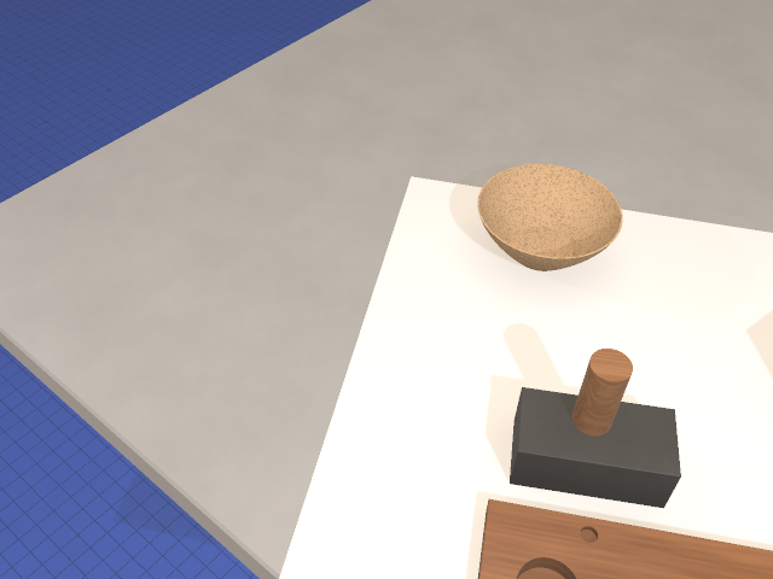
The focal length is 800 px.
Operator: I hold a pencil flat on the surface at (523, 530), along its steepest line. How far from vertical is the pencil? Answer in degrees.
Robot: about 90°
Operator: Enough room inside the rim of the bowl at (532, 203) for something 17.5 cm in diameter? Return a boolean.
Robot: false
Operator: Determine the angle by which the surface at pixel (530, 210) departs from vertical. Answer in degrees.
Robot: about 40°
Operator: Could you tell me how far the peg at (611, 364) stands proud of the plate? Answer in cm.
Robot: about 5.2 cm
